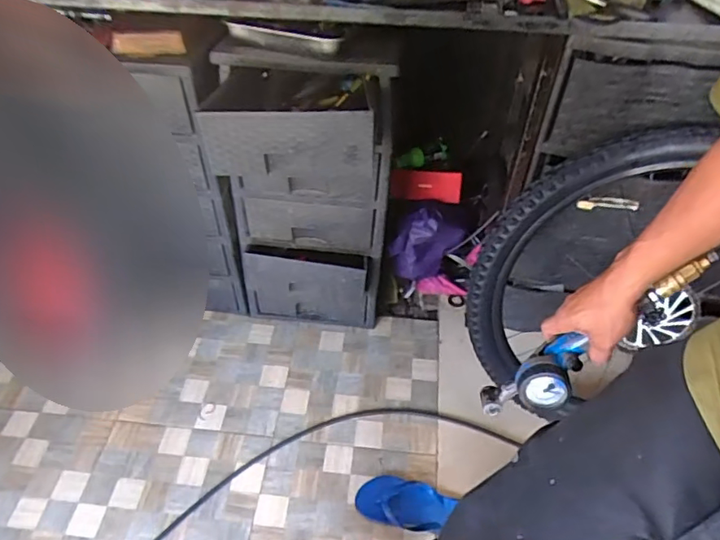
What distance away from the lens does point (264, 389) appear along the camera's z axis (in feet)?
4.455

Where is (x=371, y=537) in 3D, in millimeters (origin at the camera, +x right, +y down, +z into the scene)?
(24, 571, 1112)

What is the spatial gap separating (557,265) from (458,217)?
1.437 feet

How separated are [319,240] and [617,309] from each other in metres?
0.810

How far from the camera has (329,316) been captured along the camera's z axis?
147.8 cm

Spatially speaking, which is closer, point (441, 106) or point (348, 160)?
point (348, 160)

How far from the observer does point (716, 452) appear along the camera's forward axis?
487mm

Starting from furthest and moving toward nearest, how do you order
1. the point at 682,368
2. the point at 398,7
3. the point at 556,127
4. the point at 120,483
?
the point at 120,483 → the point at 556,127 → the point at 398,7 → the point at 682,368

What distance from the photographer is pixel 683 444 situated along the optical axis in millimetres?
508

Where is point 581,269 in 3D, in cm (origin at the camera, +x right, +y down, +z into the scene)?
(53.2, -0.1, 125.1)

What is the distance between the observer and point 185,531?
3.679 feet

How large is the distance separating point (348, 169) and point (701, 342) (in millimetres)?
615

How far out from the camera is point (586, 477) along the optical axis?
0.575 metres

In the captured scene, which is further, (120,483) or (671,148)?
(120,483)

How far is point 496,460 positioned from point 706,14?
0.974 meters

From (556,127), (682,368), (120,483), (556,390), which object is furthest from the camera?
(120,483)

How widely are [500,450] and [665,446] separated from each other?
2.445ft

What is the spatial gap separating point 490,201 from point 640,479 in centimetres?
114.1

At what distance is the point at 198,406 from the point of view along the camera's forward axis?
4.353ft

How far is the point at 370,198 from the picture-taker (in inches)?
45.76

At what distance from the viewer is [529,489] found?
0.630m

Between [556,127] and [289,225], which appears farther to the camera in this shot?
[289,225]

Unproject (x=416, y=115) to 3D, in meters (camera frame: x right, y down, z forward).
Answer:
(0.140, -0.384, 1.299)
